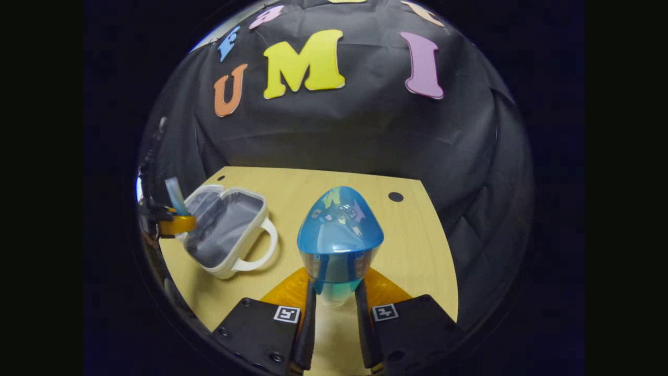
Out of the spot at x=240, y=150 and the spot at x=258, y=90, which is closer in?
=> The spot at x=258, y=90.
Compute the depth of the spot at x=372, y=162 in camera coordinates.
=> 66.2 centimetres.
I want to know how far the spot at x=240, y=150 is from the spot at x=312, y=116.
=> 45.6 centimetres.
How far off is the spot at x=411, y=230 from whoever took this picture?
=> 43.0 centimetres.
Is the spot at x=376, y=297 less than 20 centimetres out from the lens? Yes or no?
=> Yes.
